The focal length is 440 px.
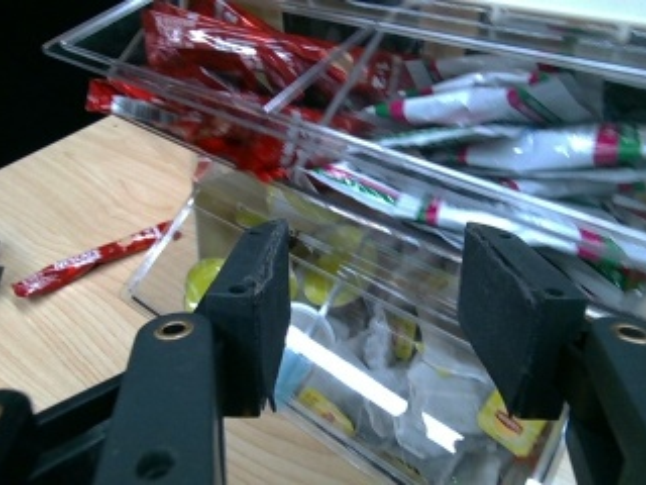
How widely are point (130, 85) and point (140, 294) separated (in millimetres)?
146

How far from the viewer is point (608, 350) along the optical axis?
6.3 centimetres

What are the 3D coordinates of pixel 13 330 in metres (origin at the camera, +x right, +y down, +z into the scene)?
(-0.264, 0.075, 0.381)

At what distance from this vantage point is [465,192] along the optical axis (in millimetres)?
156

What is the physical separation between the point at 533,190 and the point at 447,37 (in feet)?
0.236

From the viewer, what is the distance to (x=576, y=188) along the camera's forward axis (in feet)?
0.513

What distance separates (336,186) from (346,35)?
9.8cm

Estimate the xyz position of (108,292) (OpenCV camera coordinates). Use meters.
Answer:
(-0.195, 0.045, 0.405)

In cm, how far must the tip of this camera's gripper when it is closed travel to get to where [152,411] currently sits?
6.7

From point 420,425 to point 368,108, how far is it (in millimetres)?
161

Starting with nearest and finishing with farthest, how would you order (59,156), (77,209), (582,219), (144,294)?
(582,219) < (144,294) < (77,209) < (59,156)

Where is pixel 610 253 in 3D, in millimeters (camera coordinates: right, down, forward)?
(87, 3, 128)

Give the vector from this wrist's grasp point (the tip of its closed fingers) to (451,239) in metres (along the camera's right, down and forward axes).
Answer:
(0.028, -0.010, 0.028)

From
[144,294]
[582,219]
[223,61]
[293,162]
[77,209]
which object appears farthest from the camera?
[77,209]

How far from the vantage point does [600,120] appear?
154mm

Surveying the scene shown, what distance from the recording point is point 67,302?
0.399 m

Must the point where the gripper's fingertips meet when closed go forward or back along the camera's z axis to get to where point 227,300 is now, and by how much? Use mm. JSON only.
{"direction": "back", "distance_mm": 36}

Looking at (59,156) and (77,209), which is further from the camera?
(59,156)

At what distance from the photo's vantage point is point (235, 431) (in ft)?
0.995

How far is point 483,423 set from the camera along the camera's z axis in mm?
222

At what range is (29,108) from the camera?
40.20 inches

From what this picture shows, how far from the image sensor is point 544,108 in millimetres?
155

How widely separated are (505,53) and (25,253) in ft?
1.549

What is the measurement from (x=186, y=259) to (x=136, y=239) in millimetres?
157

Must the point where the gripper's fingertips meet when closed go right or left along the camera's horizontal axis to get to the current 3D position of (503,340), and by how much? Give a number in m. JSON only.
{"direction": "right", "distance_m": 0.022}

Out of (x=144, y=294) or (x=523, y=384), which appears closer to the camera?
(x=523, y=384)
